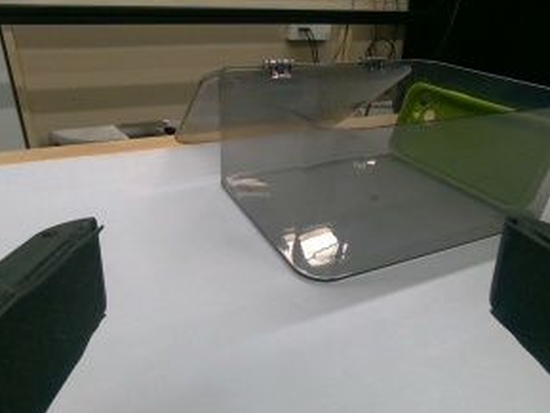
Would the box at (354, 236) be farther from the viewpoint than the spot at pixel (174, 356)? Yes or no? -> Yes
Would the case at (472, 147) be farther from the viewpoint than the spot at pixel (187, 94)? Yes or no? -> No
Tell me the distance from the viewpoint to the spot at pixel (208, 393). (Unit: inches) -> Approx. 7.1 in
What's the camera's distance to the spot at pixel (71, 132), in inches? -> Approx. 52.8 in
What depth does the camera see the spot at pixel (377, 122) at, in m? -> Approx. 0.444 m
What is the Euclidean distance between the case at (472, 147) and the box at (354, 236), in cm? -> Approx. 9.0 cm
